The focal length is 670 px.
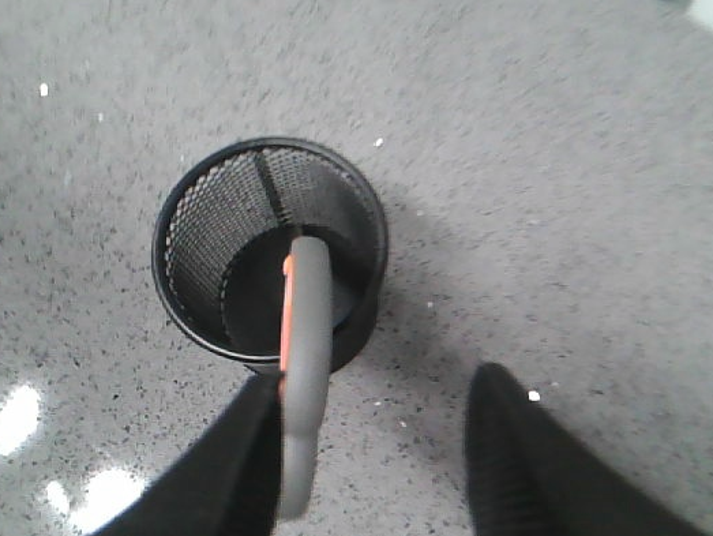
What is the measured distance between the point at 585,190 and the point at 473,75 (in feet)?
0.297

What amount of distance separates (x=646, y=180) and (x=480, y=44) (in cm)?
12.1

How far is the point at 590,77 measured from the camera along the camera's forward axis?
372 mm

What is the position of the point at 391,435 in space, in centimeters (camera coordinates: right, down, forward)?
(1.7, 8.0, 32.3)

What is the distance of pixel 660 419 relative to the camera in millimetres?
322

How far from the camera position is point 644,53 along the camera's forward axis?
1.230ft

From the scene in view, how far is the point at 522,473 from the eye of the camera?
0.265 ft

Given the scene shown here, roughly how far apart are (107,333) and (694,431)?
0.950ft

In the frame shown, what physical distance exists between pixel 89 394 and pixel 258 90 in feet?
0.598

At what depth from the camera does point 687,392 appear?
325 millimetres

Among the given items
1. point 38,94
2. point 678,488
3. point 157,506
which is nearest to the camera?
point 157,506

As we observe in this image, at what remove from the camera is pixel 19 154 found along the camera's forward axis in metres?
0.368

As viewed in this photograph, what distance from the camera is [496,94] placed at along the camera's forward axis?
0.371 meters

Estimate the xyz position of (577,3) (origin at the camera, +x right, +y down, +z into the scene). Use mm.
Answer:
(130, -156, 385)

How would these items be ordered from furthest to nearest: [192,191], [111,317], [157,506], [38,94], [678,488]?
[38,94] > [111,317] > [678,488] > [192,191] > [157,506]

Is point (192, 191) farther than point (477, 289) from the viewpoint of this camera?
No

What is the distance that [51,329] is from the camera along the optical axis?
0.341 meters

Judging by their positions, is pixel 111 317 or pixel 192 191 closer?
pixel 192 191

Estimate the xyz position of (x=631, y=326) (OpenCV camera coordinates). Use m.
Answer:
(0.138, 0.029, 0.334)

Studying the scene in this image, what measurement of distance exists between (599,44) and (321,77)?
0.162m

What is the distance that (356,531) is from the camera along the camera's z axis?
0.312m

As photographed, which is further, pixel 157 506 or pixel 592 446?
pixel 592 446

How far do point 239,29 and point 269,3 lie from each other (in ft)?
0.080
